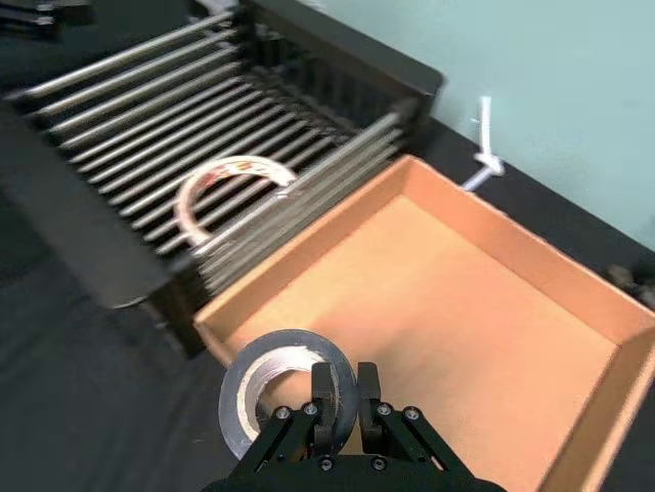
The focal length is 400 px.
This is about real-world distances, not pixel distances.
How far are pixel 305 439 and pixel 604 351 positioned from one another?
0.228 meters

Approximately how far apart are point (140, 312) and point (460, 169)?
284mm

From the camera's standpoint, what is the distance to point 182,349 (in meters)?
0.234

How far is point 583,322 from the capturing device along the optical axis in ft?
0.913

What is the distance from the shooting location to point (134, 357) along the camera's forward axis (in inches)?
9.77

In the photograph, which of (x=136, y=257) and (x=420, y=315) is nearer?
(x=136, y=257)

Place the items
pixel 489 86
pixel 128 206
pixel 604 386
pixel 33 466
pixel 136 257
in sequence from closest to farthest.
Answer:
1. pixel 136 257
2. pixel 33 466
3. pixel 604 386
4. pixel 128 206
5. pixel 489 86

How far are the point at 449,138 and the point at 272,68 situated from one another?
18.7cm

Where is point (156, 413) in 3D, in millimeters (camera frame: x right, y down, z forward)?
(-100, 93, 230)

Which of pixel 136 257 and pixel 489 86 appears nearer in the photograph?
pixel 136 257

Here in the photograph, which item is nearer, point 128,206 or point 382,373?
point 382,373

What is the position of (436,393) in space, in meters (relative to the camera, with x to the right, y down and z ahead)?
(0.065, 0.086, 0.246)

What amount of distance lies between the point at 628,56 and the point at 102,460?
16.07 inches

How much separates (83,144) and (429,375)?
0.325 m

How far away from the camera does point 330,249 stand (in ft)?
0.982

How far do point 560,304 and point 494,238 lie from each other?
6.5 centimetres

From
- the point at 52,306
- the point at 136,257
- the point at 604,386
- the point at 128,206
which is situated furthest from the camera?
the point at 128,206

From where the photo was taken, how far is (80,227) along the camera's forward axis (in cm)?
19.9

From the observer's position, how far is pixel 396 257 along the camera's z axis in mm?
302

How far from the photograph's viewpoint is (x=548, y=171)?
0.353 m

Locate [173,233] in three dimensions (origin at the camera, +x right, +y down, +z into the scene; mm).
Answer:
(-116, -14, 299)

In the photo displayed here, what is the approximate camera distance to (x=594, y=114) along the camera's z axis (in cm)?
30.2

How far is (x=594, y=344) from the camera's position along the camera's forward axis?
0.884ft
